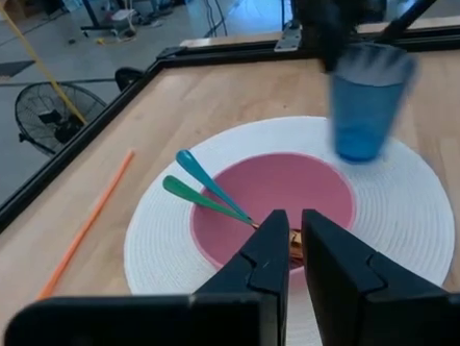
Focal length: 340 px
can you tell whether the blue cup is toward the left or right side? right
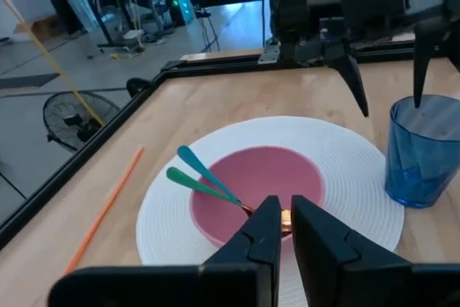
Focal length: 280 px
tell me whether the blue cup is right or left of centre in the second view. right
